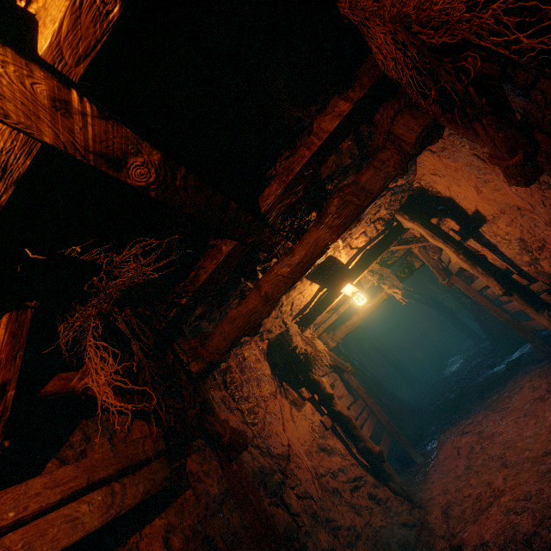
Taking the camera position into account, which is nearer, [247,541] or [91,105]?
[91,105]

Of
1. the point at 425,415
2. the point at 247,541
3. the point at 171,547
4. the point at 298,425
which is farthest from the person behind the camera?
the point at 425,415

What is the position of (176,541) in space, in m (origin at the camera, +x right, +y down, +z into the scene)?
(-0.92, 2.48, 2.57)

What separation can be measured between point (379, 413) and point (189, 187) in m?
8.44

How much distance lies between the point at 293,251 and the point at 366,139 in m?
1.92

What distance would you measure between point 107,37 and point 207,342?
303cm

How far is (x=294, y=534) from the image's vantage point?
3203 millimetres

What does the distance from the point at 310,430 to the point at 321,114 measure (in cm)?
554

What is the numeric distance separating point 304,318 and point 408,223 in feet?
10.7

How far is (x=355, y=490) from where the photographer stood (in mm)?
5133

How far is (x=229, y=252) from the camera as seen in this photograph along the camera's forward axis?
115 inches

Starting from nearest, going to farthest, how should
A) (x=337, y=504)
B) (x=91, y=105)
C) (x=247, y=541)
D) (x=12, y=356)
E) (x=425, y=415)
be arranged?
1. (x=91, y=105)
2. (x=12, y=356)
3. (x=247, y=541)
4. (x=337, y=504)
5. (x=425, y=415)

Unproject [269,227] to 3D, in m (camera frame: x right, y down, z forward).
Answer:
(-0.07, -0.50, 2.86)

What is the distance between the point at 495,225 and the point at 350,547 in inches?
228

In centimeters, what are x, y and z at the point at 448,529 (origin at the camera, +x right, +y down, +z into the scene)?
(273, 402, 435)

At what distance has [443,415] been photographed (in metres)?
9.21

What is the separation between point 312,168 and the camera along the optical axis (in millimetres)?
2812

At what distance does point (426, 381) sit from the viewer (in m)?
16.0

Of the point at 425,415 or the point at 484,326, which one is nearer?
the point at 425,415

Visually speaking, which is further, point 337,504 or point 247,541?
point 337,504

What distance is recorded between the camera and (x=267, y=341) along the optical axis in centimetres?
674

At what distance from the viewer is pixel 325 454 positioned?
5.34 m

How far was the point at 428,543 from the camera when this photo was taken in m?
4.44
